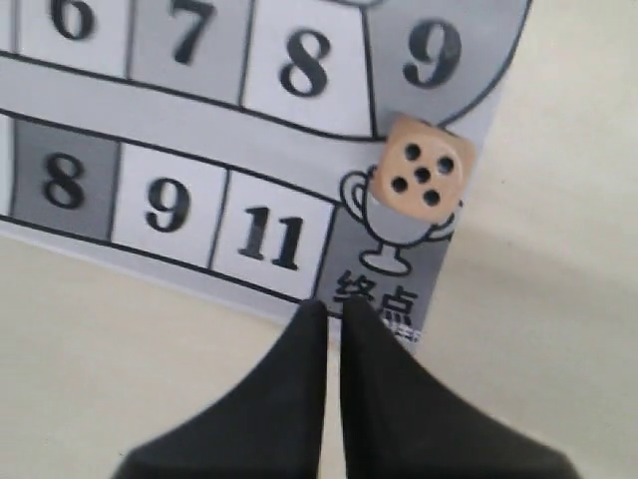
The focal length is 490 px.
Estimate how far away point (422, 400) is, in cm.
7.1
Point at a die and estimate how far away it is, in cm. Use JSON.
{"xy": [424, 169], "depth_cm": 16.6}
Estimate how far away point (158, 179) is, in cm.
20.8
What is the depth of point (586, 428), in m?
0.21
